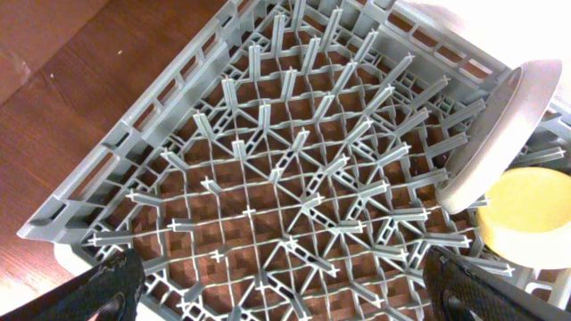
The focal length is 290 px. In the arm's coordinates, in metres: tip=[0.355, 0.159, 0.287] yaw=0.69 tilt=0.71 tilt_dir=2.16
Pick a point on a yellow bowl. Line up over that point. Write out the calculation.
Yellow bowl: at (524, 222)
Going straight down, the gripper lands at: (266, 242)
Error right in the image ≈ 0.279 m
Error up in the image ≈ 0.024 m
Image right, in the arm's axes = (cos(yaw), sin(yaw)) = (cos(0.69), sin(0.69)) = (0.771, 0.637)
Image up, in the arm's axes = (-sin(yaw), cos(yaw)) = (-0.637, 0.771)
Move = error right · image right + error up · image up = 0.279 · (0.771, 0.637) + 0.024 · (-0.637, 0.771) = (0.200, 0.196) m
Target = tip + move = (0.355, 0.159) + (0.200, 0.196) = (0.555, 0.355) m
Length of the move = √(0.200² + 0.196²) = 0.280 m
Already lined up (within 0.02 m)? 0.280 ≥ 0.02, so no
